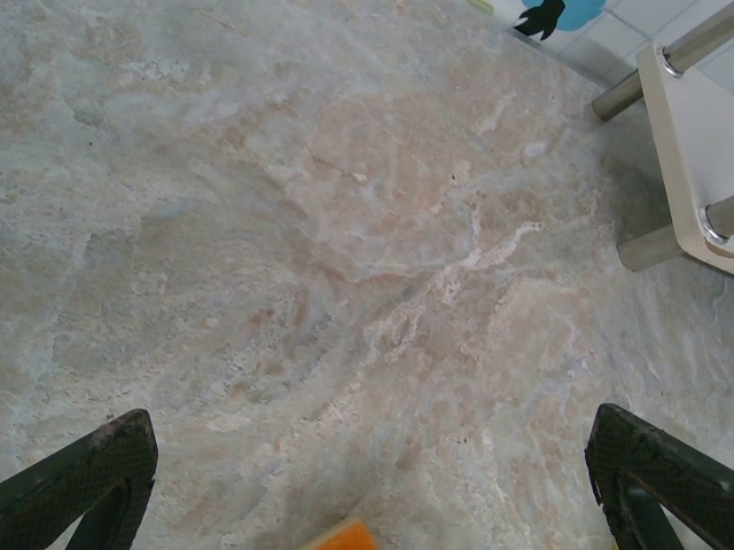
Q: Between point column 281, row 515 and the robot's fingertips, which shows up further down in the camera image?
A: Point column 281, row 515 is further down in the camera image.
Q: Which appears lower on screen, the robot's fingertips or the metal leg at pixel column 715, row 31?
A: In the image, the robot's fingertips appear lower than the metal leg at pixel column 715, row 31.
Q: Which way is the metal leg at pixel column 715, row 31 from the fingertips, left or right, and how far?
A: That's 26.2cm to the right.
